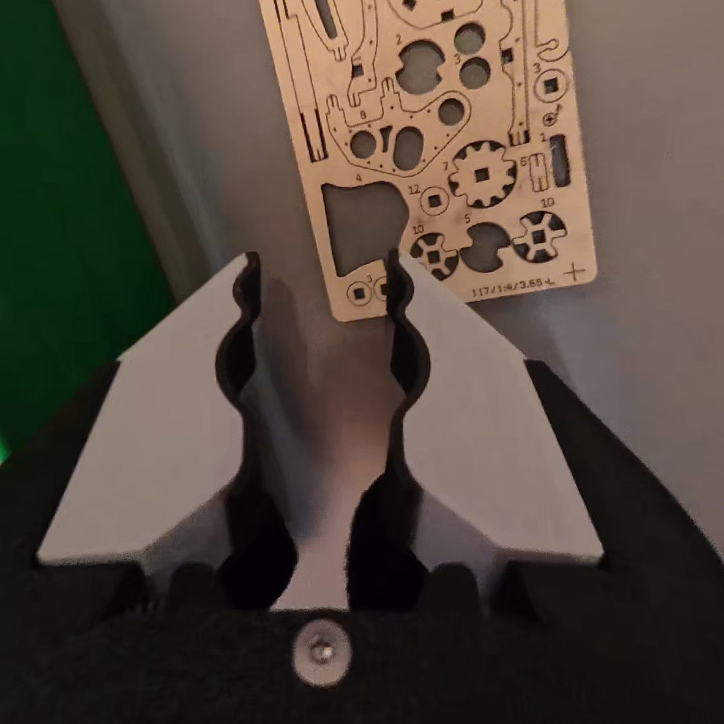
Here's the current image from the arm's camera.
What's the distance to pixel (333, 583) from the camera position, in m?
The depth is 0.233 m.
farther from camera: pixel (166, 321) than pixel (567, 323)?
no
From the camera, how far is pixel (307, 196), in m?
Estimated at 0.170 m.
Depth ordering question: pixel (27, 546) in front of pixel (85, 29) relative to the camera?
yes
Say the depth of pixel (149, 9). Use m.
0.160 m.
